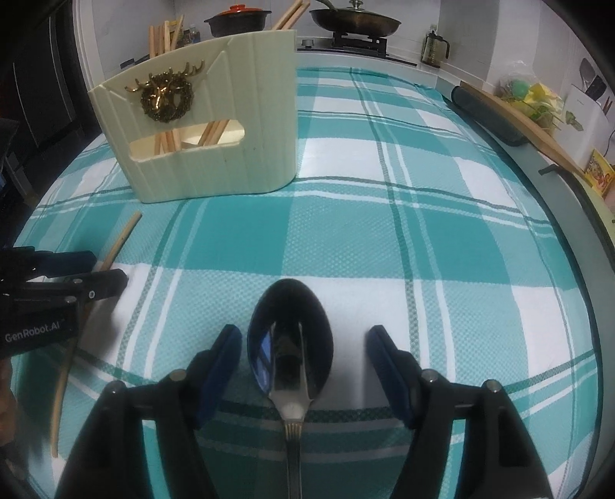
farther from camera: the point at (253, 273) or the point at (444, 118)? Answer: point at (444, 118)
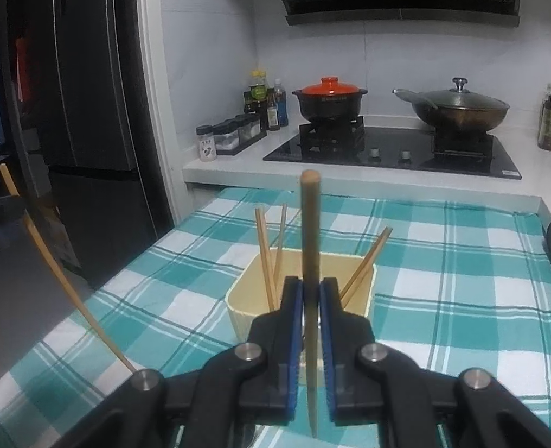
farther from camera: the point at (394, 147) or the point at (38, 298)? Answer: point at (38, 298)
